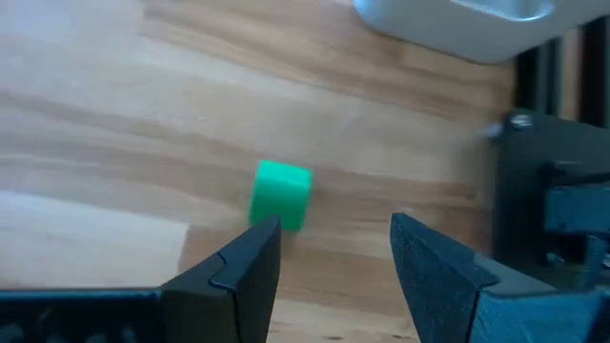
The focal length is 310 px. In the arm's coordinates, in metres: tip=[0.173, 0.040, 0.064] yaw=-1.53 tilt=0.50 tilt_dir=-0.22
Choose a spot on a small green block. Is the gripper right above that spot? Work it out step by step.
Small green block: pixel (281, 194)
Going straight down, the gripper lands at: (310, 218)
Error right in the picture ≈ -0.018 m
Error up in the picture ≈ 0.014 m
Picture right, in the arm's axes = (cos(yaw), sin(yaw)) = (cos(-1.53), sin(-1.53)) = (0.041, -0.999)
Picture up, in the arm's axes = (-sin(yaw), cos(yaw)) = (0.999, 0.041)
Move = error right * picture right + error up * picture up = -0.018 * (0.041, -0.999) + 0.014 * (0.999, 0.041) = (0.013, 0.019) m
Target = tip + move = (0.173, 0.040) + (0.013, 0.019) = (0.186, 0.059) m
Distance to move = sqrt(0.013^2 + 0.019^2) = 0.023 m
Lined up (within 0.02 m)? 0.023 >= 0.02, so no
